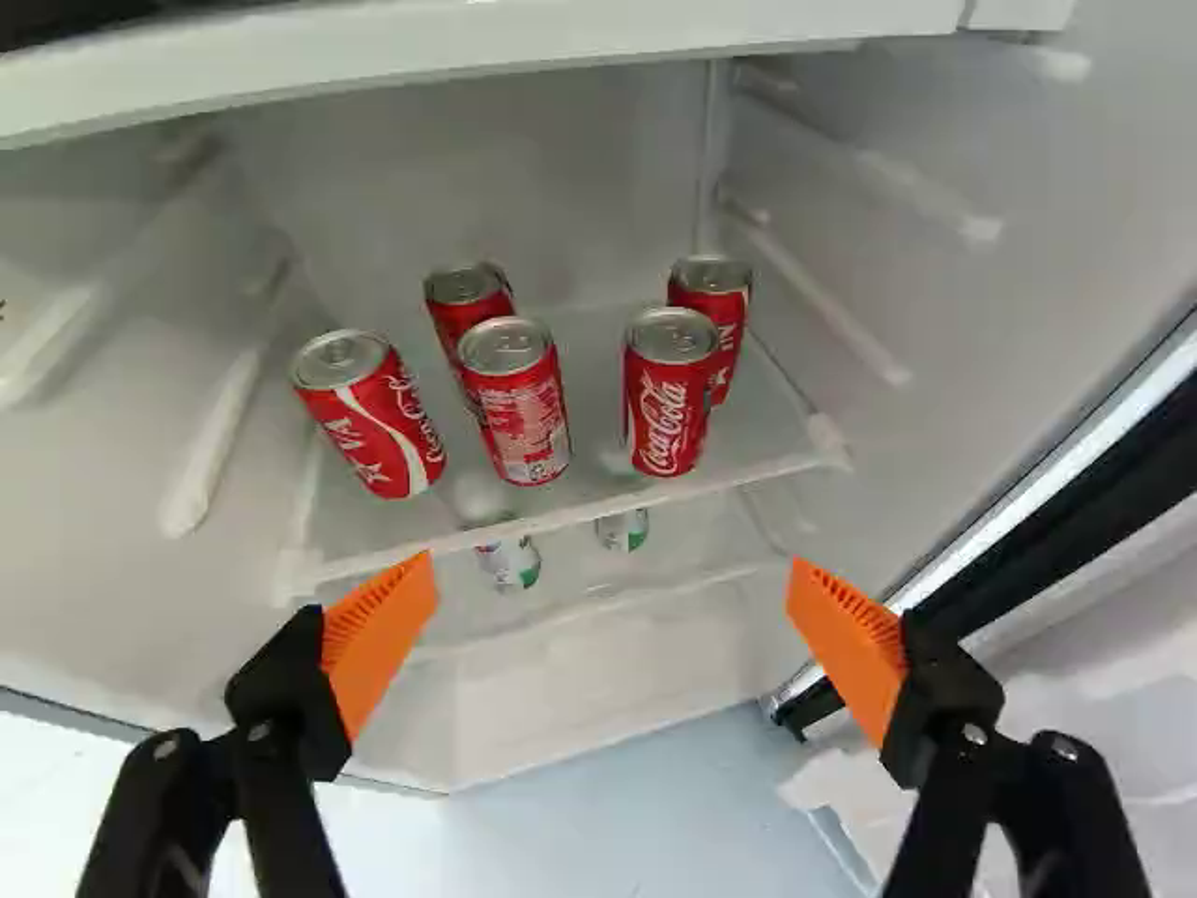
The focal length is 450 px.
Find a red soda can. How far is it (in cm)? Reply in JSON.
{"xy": [670, 345], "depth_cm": 24.9}
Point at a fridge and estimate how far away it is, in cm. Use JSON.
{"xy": [954, 191], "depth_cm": 20.8}
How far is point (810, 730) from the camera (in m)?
0.51
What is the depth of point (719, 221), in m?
0.43
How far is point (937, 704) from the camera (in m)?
0.11
